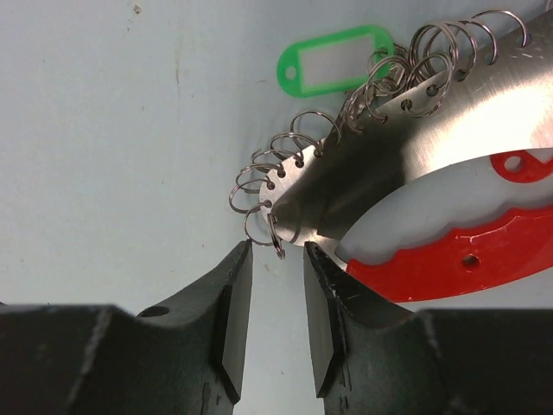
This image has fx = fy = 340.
Looking at the picture, what's the actual width of the green tag? No need to be exact. Tell me briefly.

The real-world width of the green tag is close to 0.02 m.

What's the end-to-end length of the green tag? No need to be exact. Tell me briefly.

The estimated length of the green tag is 0.05 m.

Range to the green tag? No need to be exact. Tell me briefly.

The green tag appears at a camera distance of 0.14 m.

